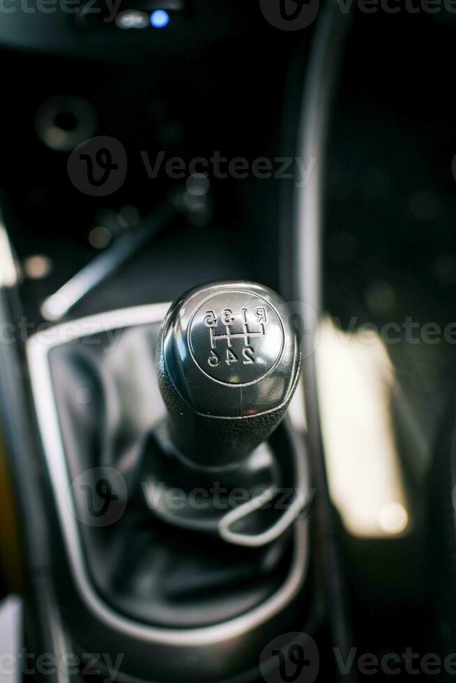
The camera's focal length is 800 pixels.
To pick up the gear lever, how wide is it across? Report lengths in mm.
50 mm

